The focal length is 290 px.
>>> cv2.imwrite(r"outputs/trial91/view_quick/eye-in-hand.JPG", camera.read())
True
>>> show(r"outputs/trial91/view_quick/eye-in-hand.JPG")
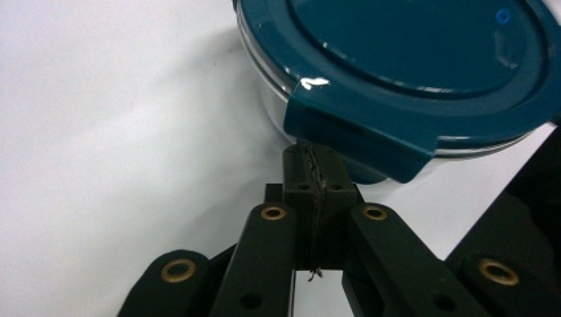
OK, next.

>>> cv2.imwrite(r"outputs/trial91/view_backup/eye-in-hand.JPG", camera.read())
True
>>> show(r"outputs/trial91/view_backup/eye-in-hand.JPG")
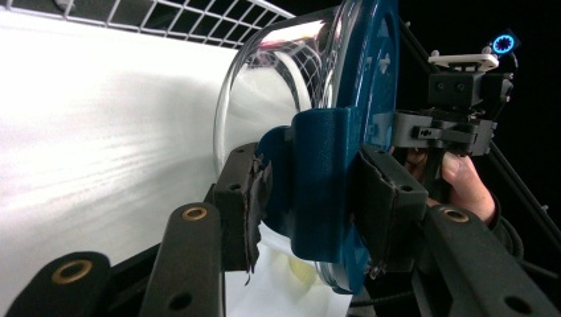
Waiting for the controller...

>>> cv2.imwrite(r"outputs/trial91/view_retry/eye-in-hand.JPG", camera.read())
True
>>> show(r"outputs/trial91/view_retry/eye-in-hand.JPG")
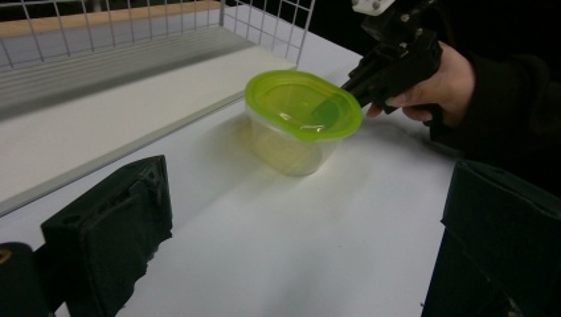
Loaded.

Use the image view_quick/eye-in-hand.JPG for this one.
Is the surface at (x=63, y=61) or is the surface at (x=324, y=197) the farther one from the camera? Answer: The surface at (x=63, y=61), by depth.
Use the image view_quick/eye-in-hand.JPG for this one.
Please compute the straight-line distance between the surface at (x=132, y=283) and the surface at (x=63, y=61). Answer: Approximately 14.7 centimetres.
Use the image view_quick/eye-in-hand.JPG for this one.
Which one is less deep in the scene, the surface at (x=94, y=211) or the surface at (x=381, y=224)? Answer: The surface at (x=381, y=224) is nearer.
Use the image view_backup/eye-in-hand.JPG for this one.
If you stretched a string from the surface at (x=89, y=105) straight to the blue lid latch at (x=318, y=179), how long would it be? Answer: About 37.6 centimetres.
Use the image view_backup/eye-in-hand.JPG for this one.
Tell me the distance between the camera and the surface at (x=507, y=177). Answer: Close to 102.2 centimetres.
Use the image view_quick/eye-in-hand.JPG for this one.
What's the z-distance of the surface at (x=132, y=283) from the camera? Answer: Estimated at 12.5 centimetres.
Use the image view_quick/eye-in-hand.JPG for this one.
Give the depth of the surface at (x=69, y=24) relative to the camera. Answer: It's 19.5 centimetres away.
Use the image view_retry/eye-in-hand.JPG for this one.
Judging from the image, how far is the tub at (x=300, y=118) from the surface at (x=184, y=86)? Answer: About 13.6 centimetres, straight-line.
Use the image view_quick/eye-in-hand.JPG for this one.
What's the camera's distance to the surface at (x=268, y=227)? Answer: Around 6.8 centimetres.
